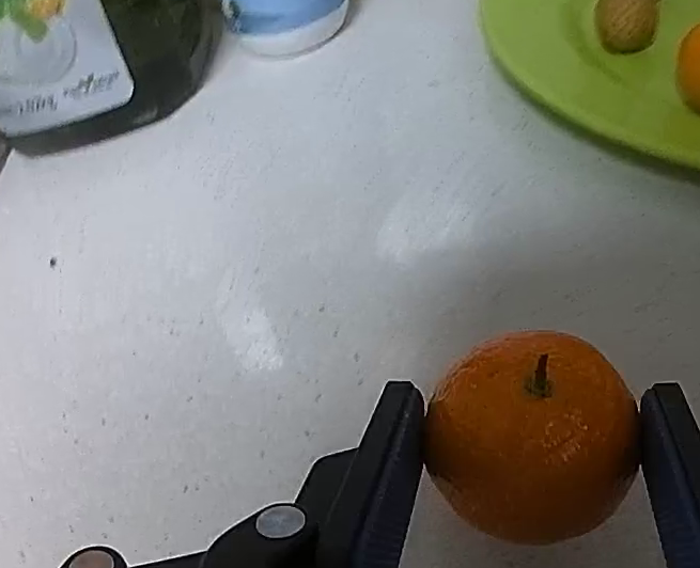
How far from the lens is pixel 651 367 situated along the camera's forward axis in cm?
15.3

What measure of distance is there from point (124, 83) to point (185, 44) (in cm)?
3.5

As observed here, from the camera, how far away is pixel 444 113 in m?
0.236

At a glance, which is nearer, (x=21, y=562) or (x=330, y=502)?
(x=330, y=502)

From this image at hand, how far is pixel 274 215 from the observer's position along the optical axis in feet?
0.726

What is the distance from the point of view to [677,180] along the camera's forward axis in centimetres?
19.0

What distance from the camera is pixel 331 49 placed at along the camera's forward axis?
0.929 ft

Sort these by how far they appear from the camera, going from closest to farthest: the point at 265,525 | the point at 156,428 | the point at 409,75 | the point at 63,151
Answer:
the point at 265,525, the point at 156,428, the point at 409,75, the point at 63,151

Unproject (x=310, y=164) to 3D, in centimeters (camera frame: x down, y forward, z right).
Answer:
(-4.2, 23.4, -1.5)

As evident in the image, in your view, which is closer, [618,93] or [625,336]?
[625,336]

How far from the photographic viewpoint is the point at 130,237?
233mm

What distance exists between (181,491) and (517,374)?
0.103 m

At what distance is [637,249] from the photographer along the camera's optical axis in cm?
17.7

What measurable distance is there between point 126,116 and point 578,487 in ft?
0.798

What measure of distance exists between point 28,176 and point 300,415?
0.194 metres

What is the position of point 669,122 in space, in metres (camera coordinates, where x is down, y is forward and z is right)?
(-0.052, 0.185, 0.100)

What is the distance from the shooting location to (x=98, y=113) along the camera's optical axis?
0.870ft
